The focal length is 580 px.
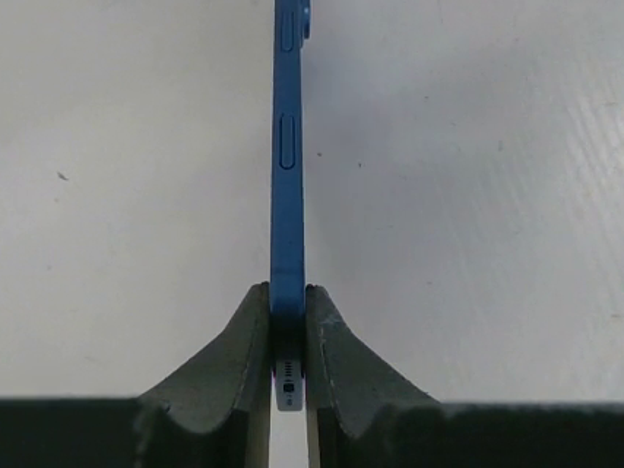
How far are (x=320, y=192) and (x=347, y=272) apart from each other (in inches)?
1.41

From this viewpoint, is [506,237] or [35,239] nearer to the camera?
[506,237]

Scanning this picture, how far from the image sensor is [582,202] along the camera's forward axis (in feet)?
0.694

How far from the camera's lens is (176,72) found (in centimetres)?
25.9

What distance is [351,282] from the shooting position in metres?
0.245

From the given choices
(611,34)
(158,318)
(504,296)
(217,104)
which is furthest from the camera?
(158,318)

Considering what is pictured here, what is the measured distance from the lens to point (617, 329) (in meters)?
0.213

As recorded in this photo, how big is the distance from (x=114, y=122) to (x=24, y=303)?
0.384 ft

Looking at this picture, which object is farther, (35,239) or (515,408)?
(35,239)

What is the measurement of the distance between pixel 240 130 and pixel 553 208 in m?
0.132

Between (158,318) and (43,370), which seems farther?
(43,370)

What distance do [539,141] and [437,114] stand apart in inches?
1.53

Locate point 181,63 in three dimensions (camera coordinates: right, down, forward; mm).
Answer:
(-59, -77, 258)

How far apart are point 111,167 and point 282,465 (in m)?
0.164

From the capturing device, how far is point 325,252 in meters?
0.247

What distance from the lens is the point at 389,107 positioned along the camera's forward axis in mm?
230

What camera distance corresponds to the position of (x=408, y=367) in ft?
0.792

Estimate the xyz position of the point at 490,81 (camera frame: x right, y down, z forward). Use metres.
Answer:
(0.067, -0.057, 0.216)

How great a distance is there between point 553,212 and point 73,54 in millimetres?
230

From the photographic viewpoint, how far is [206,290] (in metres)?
0.269

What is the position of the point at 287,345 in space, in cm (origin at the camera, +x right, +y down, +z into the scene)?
(-0.5, 2.4, 12.4)

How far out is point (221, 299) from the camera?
267 millimetres

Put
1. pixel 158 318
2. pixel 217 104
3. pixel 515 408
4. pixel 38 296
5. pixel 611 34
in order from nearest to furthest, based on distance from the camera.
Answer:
pixel 515 408
pixel 611 34
pixel 217 104
pixel 158 318
pixel 38 296
